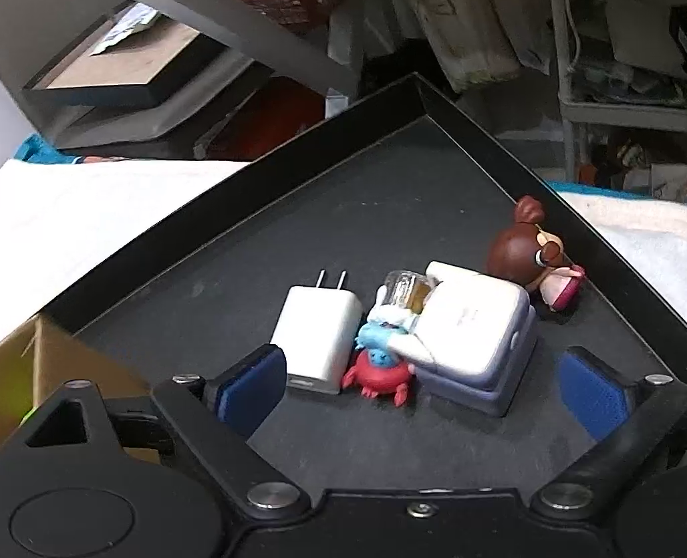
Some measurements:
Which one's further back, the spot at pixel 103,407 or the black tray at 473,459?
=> black tray at 473,459
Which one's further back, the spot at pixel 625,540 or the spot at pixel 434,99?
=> spot at pixel 434,99
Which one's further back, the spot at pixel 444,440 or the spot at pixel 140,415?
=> spot at pixel 444,440
